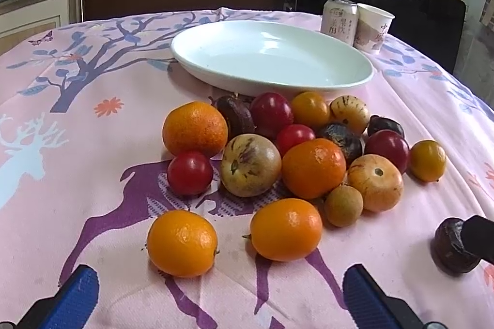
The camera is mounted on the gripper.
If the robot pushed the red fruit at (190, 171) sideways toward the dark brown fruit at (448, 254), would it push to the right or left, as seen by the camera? Right
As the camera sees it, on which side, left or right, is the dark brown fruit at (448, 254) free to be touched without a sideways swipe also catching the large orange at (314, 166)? Right
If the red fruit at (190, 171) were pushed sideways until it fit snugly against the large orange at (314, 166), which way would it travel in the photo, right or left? Right
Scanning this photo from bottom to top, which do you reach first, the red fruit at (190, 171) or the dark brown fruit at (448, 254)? The dark brown fruit
